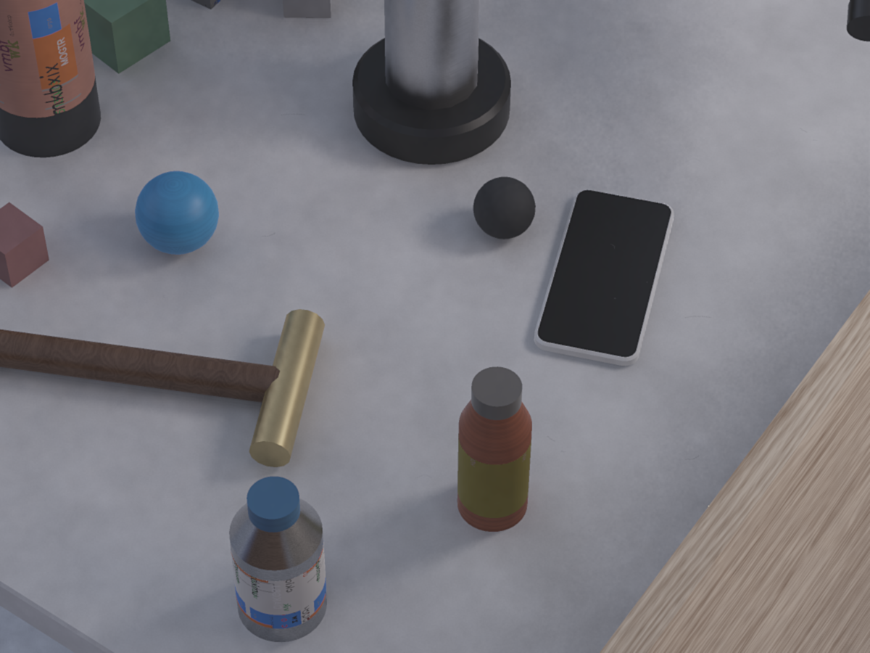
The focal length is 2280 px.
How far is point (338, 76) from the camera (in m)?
1.674
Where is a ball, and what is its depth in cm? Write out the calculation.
Pixel: (177, 212)
Edge pixels: (147, 183), (206, 242)
Size in pixels = sqrt((206 - 147)^2 + (242 - 183)^2) = 83 px
Physical size ≈ 5.6 cm
Distance = focal length * physical size / size in pixels = 2280 * 5.6 / 83 = 153.8 cm
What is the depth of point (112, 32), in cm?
164.4
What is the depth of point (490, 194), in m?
1.543
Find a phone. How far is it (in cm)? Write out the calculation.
Pixel: (605, 278)
Edge pixels: (554, 264), (655, 289)
Size in pixels = sqrt((655 - 554)^2 + (289 - 264)^2) = 104 px
Physical size ≈ 7.0 cm
Distance = focal length * physical size / size in pixels = 2280 * 7.0 / 104 = 153.5 cm
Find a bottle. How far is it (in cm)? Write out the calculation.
Pixel: (494, 452)
Edge pixels: (458, 448), (530, 450)
Size in pixels = sqrt((530 - 458)^2 + (450 - 448)^2) = 72 px
Physical size ≈ 4.3 cm
Distance = focal length * physical size / size in pixels = 2280 * 4.3 / 72 = 136.2 cm
